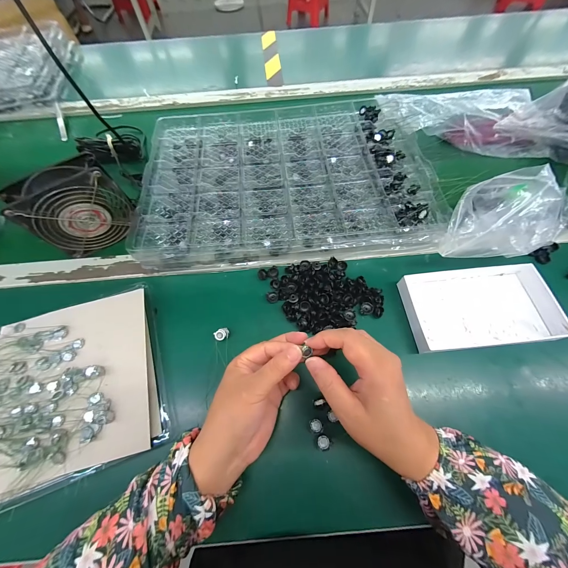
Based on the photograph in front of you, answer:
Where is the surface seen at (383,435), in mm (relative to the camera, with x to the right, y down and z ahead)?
(76, 117, 187)

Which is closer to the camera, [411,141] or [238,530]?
[238,530]

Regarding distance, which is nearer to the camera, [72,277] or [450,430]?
[450,430]

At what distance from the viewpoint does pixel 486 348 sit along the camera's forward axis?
30.2cm

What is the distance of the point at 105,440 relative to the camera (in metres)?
0.259

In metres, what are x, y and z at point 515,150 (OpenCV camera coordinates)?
(0.441, -0.253, 0.462)

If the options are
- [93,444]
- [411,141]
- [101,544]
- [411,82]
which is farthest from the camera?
[411,82]

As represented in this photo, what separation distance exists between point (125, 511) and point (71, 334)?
0.214 metres

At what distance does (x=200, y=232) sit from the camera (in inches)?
13.66

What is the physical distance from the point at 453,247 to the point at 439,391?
0.179m

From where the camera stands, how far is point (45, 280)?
1.209 feet

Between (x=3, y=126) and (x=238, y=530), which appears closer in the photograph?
(x=238, y=530)

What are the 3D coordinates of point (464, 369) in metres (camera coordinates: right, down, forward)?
(0.218, 0.103, 0.294)

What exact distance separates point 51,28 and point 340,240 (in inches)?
38.20

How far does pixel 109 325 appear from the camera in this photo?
30.4 cm

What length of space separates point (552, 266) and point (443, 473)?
0.352 metres

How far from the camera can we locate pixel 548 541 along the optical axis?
0.178 meters

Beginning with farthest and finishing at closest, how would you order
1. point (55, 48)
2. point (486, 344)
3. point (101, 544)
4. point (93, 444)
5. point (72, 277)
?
point (55, 48), point (72, 277), point (486, 344), point (93, 444), point (101, 544)

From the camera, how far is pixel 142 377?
28.1 centimetres

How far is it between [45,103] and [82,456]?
0.778 metres

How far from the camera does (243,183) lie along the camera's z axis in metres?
0.396

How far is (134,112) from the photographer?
23.20 inches

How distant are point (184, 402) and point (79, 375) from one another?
12.4cm
